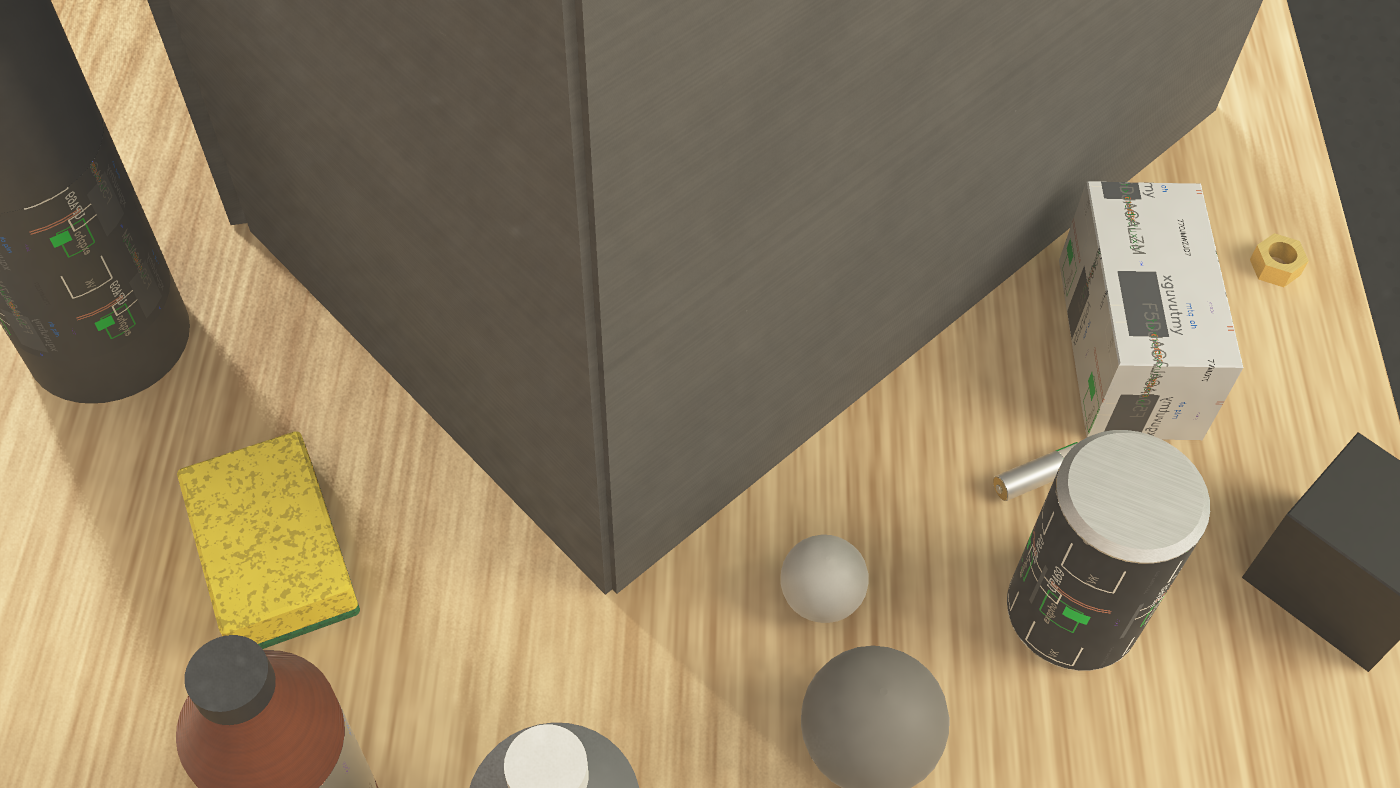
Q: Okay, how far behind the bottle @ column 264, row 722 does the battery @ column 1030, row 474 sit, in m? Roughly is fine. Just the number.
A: 0.22
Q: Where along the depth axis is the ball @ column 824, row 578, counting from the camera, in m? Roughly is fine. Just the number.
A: 0.71
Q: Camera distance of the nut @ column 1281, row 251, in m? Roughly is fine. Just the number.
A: 0.87
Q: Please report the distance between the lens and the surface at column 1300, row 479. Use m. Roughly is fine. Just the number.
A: 0.79
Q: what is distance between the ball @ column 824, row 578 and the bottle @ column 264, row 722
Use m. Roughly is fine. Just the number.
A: 0.27
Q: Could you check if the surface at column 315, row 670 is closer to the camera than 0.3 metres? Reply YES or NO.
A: NO
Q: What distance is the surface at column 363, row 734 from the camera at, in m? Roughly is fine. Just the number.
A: 0.71
